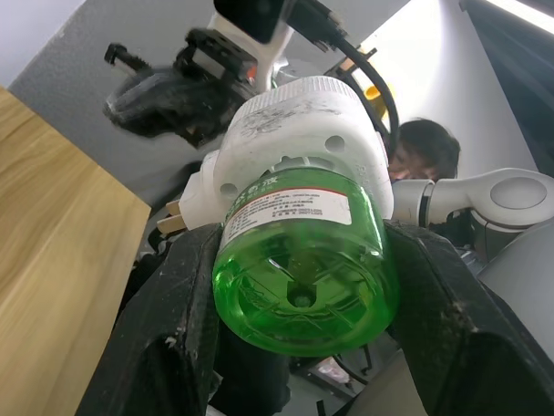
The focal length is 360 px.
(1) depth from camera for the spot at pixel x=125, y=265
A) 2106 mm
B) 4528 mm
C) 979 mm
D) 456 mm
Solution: D)
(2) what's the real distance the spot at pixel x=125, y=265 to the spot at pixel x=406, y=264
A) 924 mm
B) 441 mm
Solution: B)
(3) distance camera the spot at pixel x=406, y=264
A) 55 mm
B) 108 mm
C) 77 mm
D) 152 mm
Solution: C)
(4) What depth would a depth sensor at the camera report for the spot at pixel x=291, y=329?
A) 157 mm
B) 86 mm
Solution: B)
